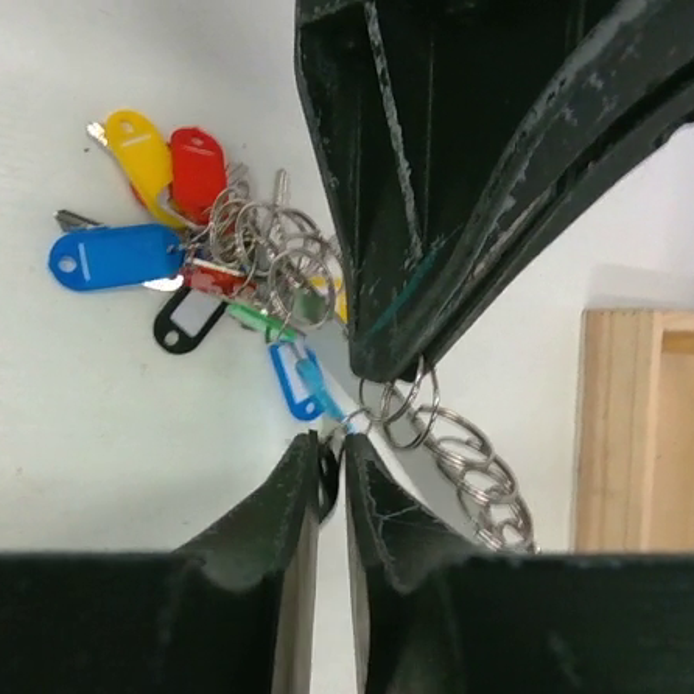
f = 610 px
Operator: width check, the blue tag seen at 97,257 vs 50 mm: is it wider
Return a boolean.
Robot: False
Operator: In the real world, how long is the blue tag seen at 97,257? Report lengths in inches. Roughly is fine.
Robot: 2
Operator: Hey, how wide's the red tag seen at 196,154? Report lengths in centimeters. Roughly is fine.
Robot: 2
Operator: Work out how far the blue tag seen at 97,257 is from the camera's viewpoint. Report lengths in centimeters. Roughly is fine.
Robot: 22
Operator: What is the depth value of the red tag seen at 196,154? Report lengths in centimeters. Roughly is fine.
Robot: 24
